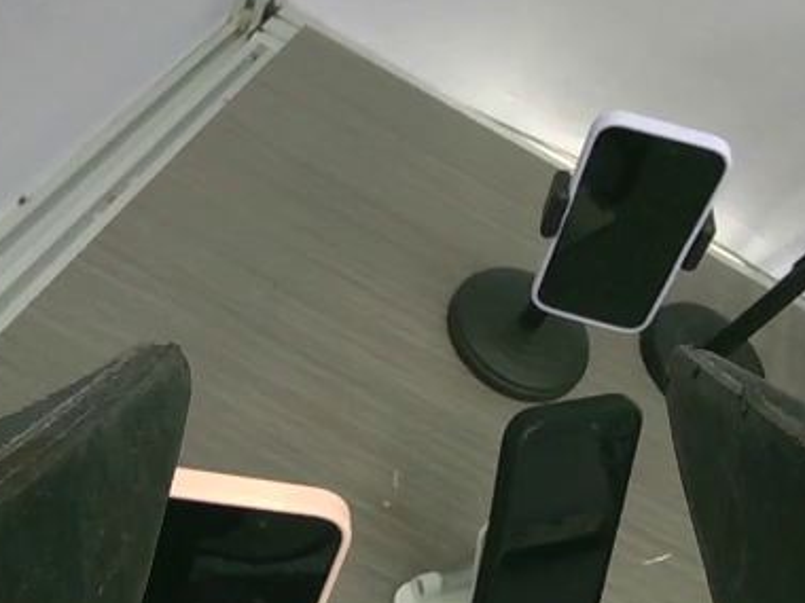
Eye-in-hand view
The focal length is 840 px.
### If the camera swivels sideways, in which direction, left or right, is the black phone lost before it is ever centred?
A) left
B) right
A

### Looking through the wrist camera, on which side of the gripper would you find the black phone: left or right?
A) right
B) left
A

